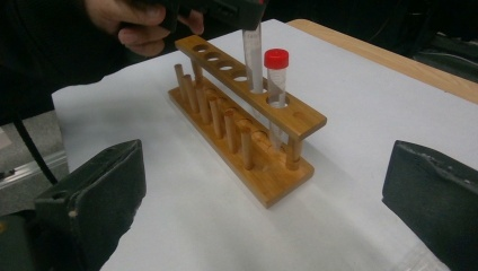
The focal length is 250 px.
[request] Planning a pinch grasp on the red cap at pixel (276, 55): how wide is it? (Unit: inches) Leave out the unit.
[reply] 0.8
